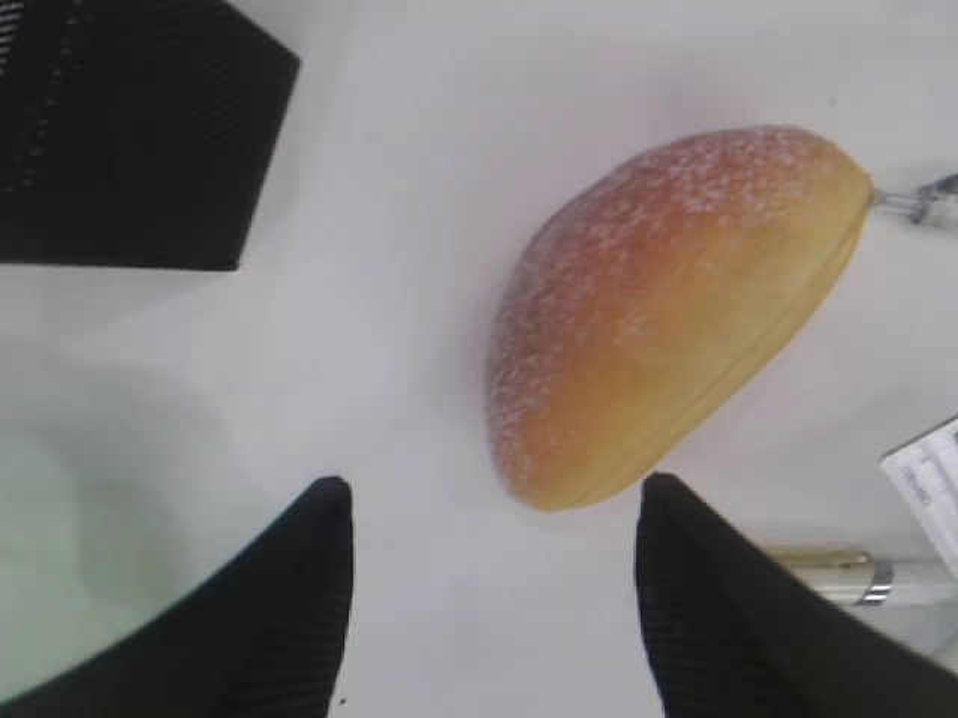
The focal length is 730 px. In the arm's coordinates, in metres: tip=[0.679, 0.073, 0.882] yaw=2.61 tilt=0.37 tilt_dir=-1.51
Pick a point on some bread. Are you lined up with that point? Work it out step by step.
Bread: at (674, 277)
Going straight down, the gripper lands at: (550, 438)
Gap right in the picture ≈ 0.030 m
Gap up in the picture ≈ 0.042 m
Picture right, in the arm's axes = (cos(yaw), sin(yaw)) = (cos(2.61), sin(2.61)) = (-0.862, 0.507)
Picture up, in the arm's axes = (-sin(yaw), cos(yaw)) = (-0.507, -0.862)
Move = gap right × picture right + gap up × picture up = 0.030 × (-0.862, 0.507) + 0.042 × (-0.507, -0.862) = (-0.047, -0.021) m
Goal = tip + move = (0.679, 0.073) + (-0.047, -0.021) = (0.632, 0.052) m
Length of the move = √((-0.047)² + (-0.021)²) = 0.051 m
Lined up (within 0.02 m)? 0.051 ≥ 0.02, so no
